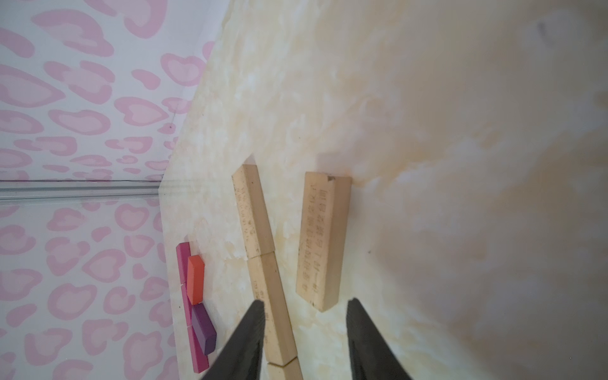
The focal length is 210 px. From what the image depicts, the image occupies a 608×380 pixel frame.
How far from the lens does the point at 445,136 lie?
0.089m

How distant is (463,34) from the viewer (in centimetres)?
8.3

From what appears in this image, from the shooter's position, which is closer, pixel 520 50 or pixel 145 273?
pixel 520 50

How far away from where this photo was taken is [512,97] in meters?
0.074

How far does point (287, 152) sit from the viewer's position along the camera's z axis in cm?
16.5

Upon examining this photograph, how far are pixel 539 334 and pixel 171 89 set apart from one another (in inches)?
17.85

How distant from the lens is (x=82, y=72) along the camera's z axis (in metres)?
0.293

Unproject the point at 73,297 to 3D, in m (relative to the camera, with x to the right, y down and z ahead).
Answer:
(-0.484, 0.213, 0.452)

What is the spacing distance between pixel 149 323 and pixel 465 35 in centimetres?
70.9

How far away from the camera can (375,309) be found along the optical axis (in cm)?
11.5

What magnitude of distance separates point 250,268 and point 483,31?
0.638 feet

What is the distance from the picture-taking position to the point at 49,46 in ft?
0.842

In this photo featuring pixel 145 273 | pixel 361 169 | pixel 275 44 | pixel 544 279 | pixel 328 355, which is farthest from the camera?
pixel 145 273

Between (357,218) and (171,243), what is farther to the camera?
(171,243)

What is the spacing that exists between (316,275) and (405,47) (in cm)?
12.0

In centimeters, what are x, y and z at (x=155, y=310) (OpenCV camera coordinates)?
(-36.4, 27.9, 52.9)

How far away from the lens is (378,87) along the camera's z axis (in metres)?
0.110

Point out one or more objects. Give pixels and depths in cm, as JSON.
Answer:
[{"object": "single wooden block", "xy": [324, 240], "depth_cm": 12.1}, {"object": "purple block", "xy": [203, 332], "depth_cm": 28.5}]
